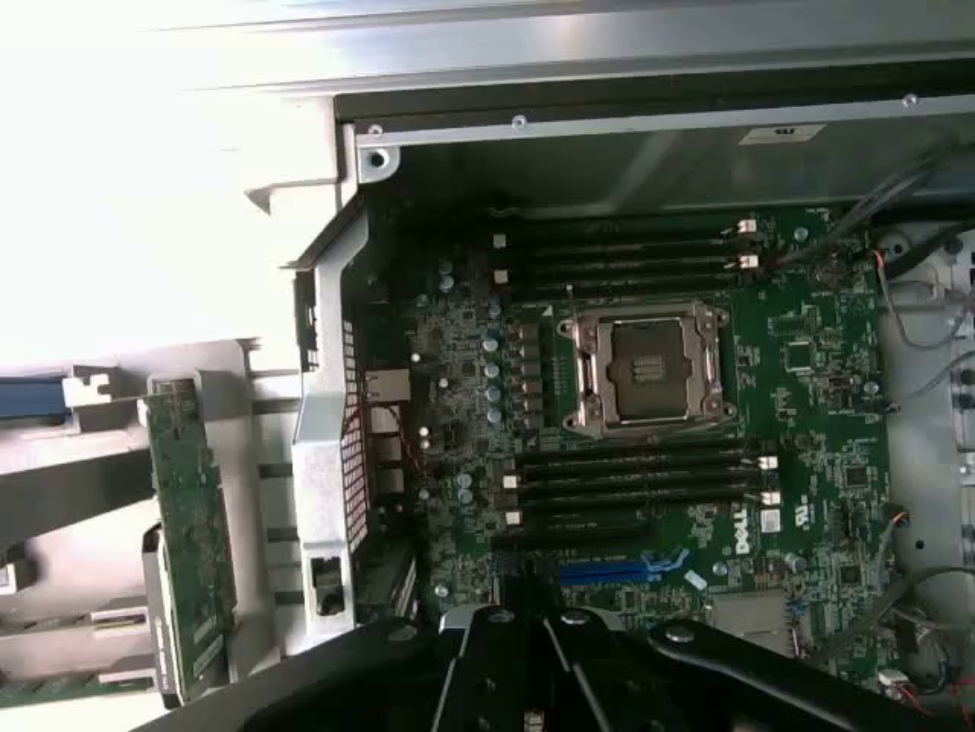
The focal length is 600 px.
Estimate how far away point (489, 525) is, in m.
0.352
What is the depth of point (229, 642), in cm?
33.4
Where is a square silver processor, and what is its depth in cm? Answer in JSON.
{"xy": [648, 365], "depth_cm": 35.2}
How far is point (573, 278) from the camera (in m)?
0.354
